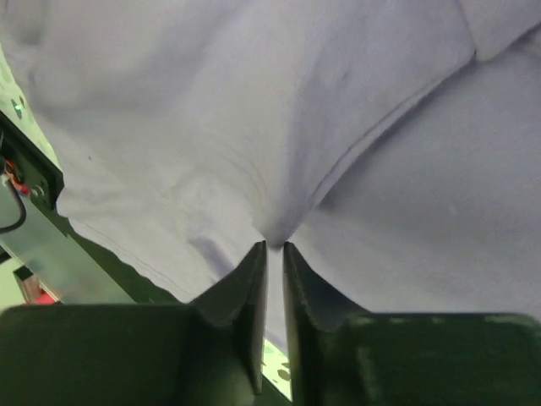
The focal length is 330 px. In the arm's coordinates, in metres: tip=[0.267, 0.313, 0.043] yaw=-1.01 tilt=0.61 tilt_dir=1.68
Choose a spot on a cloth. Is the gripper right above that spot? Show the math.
Cloth: pixel (204, 124)
Where the gripper would land: (296, 224)
Error right in the picture ≈ -0.065 m
Error up in the picture ≈ 0.034 m
Picture right, in the arm's axes = (cos(yaw), sin(yaw)) = (cos(-1.01), sin(-1.01)) = (0.532, -0.847)
Picture up, in the arm's axes = (-sin(yaw), cos(yaw)) = (0.847, 0.532)
Move = error right · picture right + error up · picture up = -0.065 · (0.532, -0.847) + 0.034 · (0.847, 0.532) = (-0.006, 0.073) m
Goal = tip + move = (0.267, 0.313) + (-0.006, 0.073) = (0.261, 0.386) m
Length of the move = √((-0.006)² + 0.073²) = 0.073 m
Lined up (within 0.02 m)? 0.073 ≥ 0.02, so no
